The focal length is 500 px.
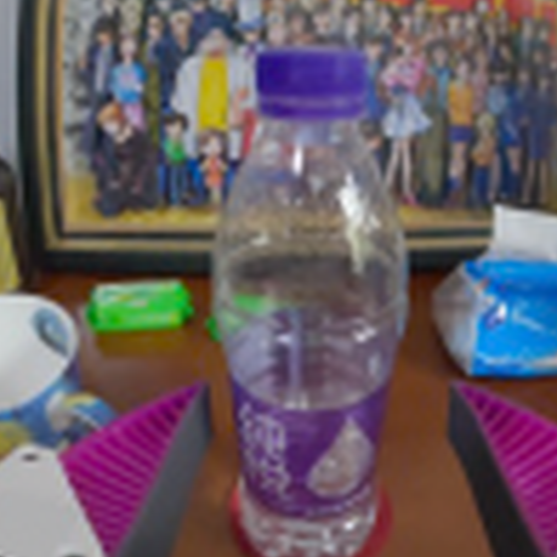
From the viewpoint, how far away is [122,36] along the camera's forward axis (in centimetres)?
39.8

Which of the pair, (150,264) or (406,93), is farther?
(150,264)

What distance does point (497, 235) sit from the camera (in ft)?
1.032

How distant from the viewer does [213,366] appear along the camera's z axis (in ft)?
1.203

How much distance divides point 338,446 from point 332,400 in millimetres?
23

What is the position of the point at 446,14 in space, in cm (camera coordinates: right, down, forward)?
(15.4, -24.4, 39.7)

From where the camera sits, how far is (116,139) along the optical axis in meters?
0.430

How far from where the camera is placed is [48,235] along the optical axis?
0.450 metres

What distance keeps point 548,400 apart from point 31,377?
33.9 cm

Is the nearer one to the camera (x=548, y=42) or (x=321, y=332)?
(x=321, y=332)

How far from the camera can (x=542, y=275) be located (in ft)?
1.034

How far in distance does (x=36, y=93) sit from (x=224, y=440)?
13.42 inches

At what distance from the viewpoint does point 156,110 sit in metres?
0.422

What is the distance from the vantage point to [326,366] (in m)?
0.141

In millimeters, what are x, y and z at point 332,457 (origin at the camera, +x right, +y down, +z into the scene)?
(17, 62, 163)

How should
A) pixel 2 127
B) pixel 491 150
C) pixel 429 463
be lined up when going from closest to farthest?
1. pixel 429 463
2. pixel 491 150
3. pixel 2 127

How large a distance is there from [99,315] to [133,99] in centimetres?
19.3

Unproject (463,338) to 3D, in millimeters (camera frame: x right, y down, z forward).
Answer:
(132, 46, 343)

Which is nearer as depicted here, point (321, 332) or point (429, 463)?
point (321, 332)

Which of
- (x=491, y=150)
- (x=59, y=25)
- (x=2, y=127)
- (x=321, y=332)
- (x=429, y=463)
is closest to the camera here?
(x=321, y=332)

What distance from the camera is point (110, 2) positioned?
38.6 centimetres

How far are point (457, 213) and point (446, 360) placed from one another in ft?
0.561
